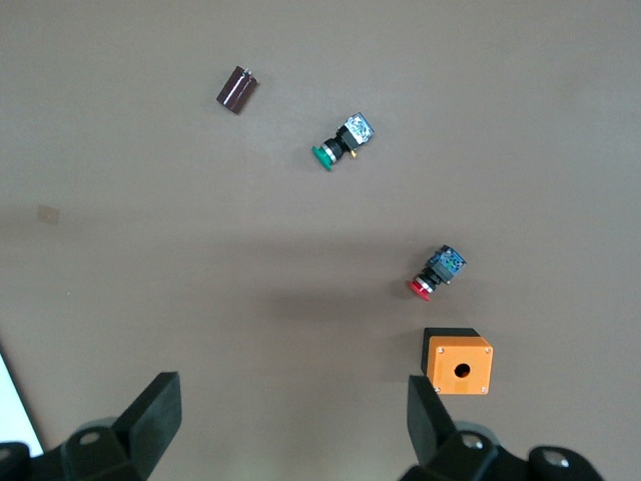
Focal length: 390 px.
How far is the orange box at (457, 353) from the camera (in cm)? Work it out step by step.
Physical size: about 8.8 cm
Edge pixels: (456, 392), (458, 328)
Size in the image = sqrt((458 - 456)^2 + (392 - 328)^2) = 64 px
Depth = focal length * physical size / size in the image = 390 * 8.8 / 64 = 53.6 cm
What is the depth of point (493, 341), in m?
0.58
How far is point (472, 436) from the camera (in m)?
0.10
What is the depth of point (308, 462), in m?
0.62
